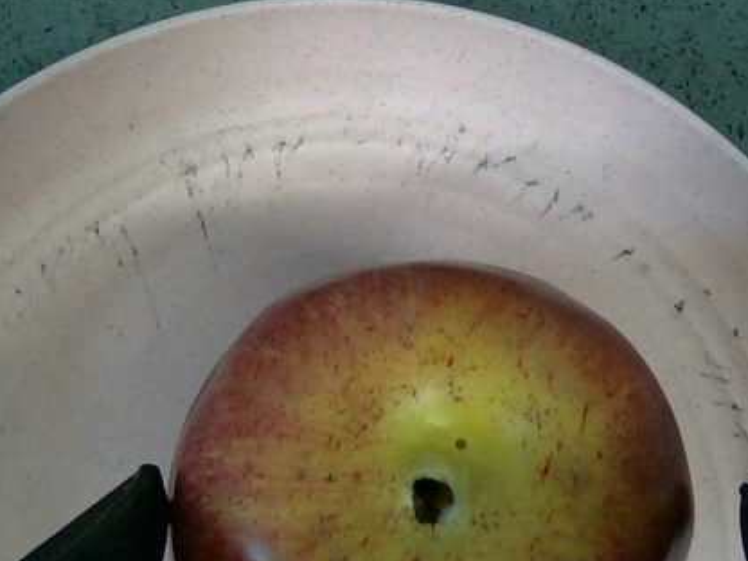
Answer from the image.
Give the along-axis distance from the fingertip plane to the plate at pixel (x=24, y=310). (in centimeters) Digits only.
5.7
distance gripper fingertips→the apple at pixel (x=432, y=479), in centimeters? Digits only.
1.7
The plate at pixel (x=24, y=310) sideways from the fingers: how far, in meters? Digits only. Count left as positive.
+0.085
